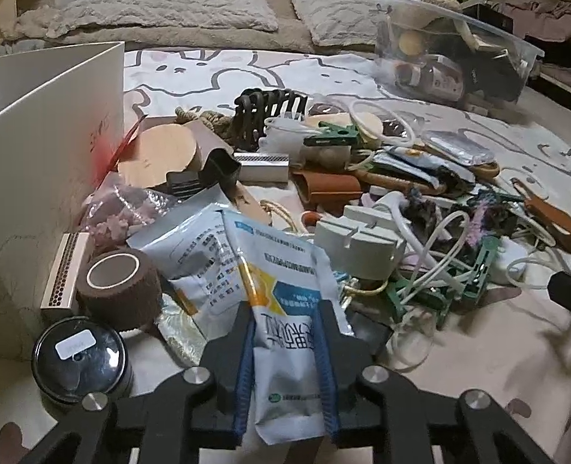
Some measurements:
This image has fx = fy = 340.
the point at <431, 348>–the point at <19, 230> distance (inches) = 8.4
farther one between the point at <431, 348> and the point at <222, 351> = point at <431, 348>
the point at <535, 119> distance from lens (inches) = 26.8
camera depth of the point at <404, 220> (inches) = 7.6
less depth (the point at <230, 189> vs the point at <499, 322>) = point at <499, 322>
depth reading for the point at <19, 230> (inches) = 4.4
